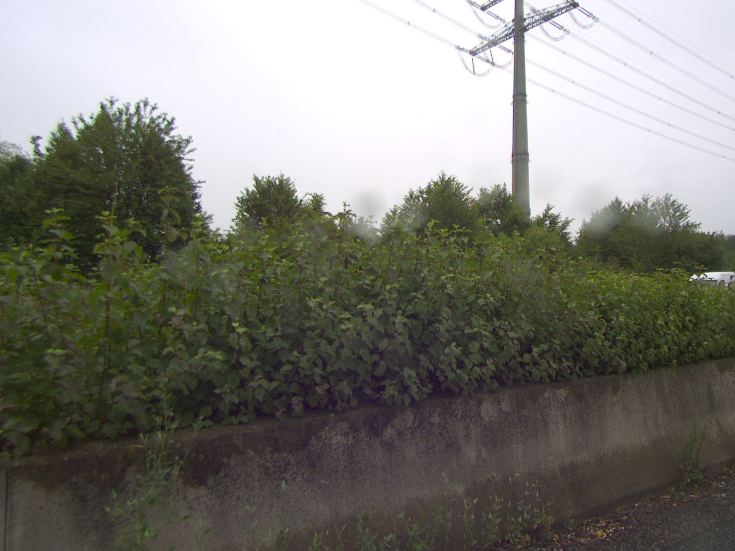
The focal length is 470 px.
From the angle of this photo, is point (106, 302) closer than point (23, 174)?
Yes

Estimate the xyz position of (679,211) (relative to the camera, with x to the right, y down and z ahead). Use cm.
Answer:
(2708, -530, 4022)

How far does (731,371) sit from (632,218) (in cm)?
4234

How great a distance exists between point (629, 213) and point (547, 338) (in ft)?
145

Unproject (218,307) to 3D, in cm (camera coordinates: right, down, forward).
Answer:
(-68, 14, 220)

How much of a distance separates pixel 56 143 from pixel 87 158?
4383mm

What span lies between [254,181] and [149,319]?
32.3 m

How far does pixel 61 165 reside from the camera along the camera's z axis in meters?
23.9

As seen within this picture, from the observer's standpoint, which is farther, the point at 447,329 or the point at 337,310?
the point at 447,329

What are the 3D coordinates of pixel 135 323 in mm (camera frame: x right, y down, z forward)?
(-1226, 243, 2560)

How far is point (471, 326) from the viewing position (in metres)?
2.83

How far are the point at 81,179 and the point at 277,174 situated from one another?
11.4 m

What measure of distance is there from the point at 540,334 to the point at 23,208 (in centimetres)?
2811

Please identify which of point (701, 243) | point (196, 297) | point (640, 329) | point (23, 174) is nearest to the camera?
point (196, 297)

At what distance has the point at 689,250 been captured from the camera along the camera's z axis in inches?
1680

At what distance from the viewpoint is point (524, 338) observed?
3.55 metres

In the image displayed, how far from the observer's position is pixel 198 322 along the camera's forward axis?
2440 mm

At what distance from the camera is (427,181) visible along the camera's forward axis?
38305 millimetres

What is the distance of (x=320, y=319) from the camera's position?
273cm

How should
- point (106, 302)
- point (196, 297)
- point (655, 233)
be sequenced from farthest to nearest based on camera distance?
point (655, 233), point (196, 297), point (106, 302)

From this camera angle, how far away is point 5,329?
6.92 ft

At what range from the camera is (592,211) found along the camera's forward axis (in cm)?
5394

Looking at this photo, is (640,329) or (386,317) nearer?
(386,317)
